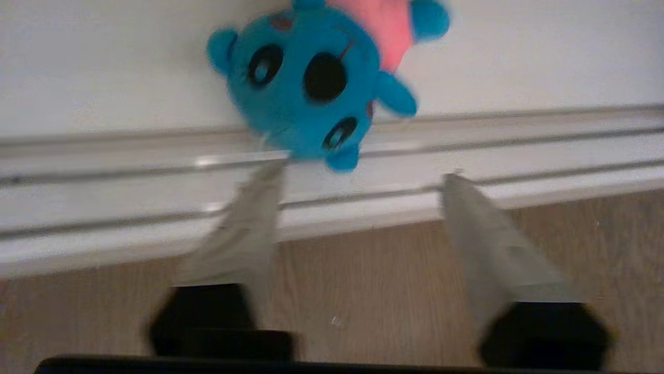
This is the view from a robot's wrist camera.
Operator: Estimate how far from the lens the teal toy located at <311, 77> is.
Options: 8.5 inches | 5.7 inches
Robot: 8.5 inches
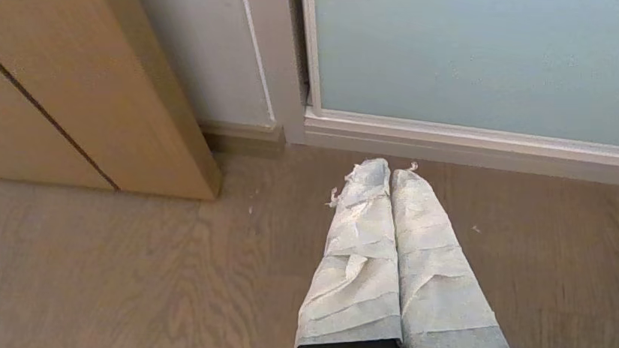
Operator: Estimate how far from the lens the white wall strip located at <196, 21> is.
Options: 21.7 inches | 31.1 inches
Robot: 21.7 inches
